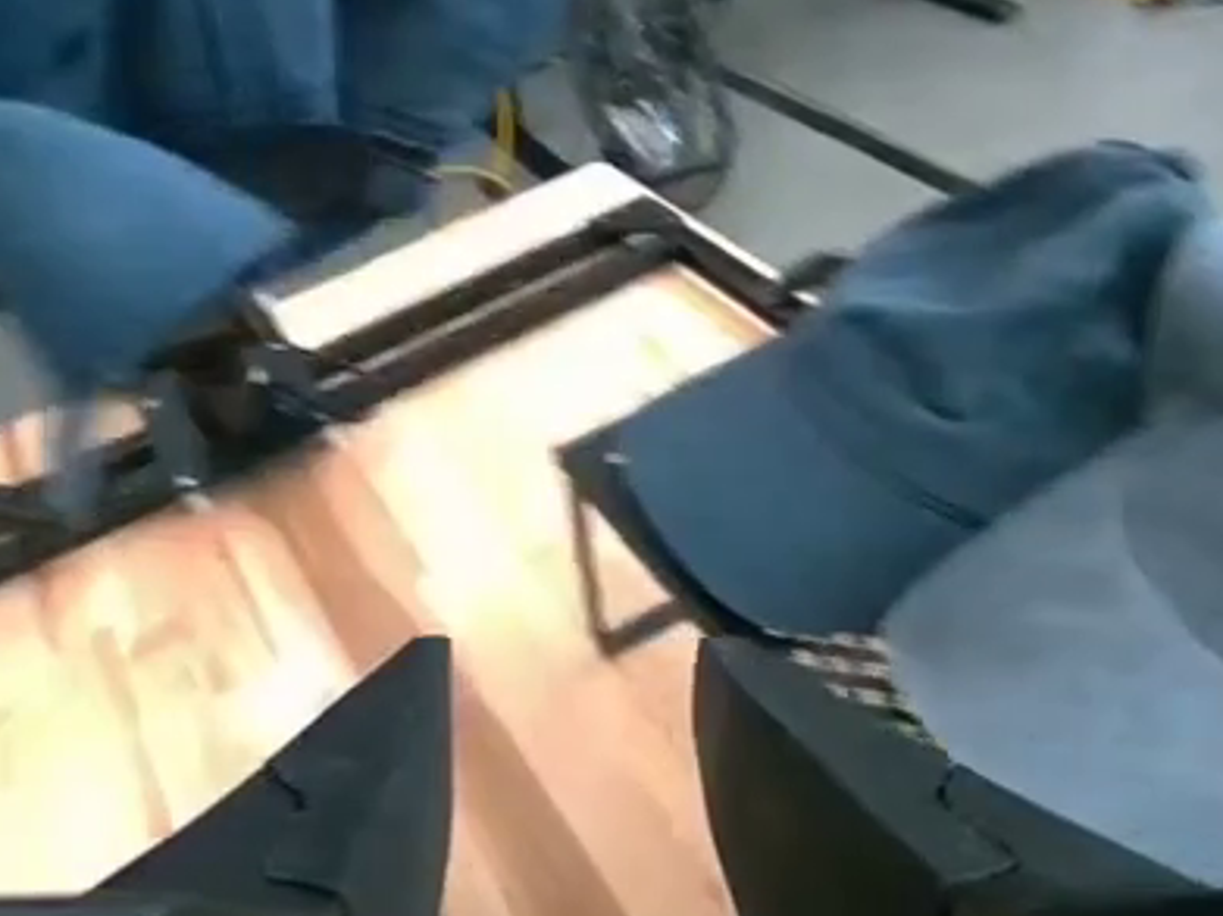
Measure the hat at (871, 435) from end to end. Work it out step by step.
True size ≈ 21.7 cm
Edges: (686, 570), (1203, 197)
Apparent size = √((1203 - 686)² + (570 - 197)²) = 638 px
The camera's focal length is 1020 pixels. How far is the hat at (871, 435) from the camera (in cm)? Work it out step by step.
Depth = focal length · true size / apparent size = 1020 · 21.7 / 638 = 34.7 cm
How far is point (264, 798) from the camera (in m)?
0.070
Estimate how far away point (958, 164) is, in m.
2.418
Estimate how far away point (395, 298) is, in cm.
85.1
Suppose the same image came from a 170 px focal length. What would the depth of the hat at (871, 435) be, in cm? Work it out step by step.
Depth = focal length · true size / apparent size = 170 · 21.7 / 638 = 5.8 cm
